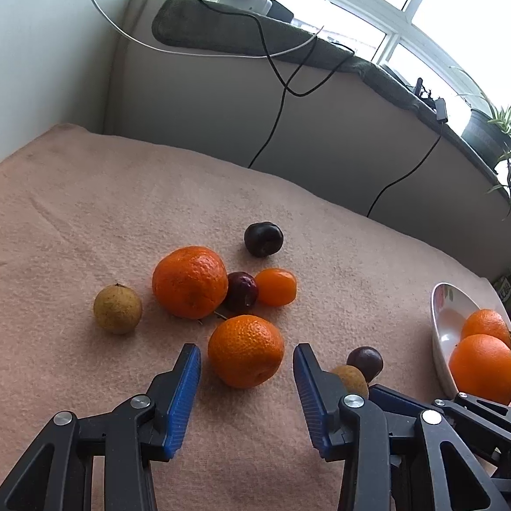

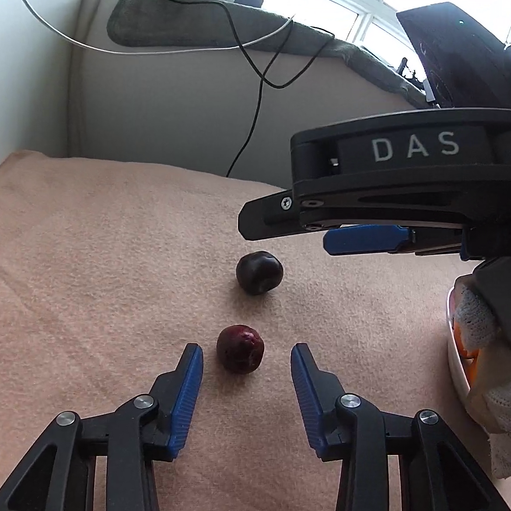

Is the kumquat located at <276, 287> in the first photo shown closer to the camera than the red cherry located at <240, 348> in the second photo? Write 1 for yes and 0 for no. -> 0
